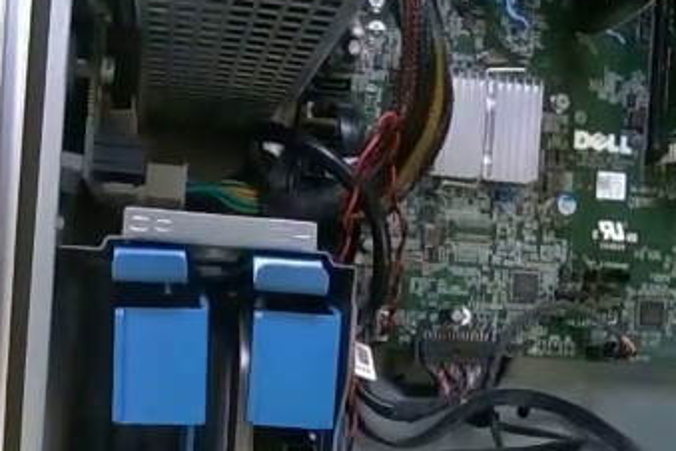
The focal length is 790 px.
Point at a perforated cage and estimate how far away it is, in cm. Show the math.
Location: (230, 48)
Edge pixels: (141, 42), (322, 60)
Span in the image = sqrt((322 - 141)^2 + (60 - 42)^2) = 182 px
Real span ≈ 5.0 cm
Depth = focal length * real span / span in the image = 790 * 5.0 / 182 = 21.7 cm
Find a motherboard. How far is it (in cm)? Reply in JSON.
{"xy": [603, 180], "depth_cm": 33.4}
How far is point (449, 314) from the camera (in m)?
0.324
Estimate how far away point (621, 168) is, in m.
0.335
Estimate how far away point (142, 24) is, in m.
0.201
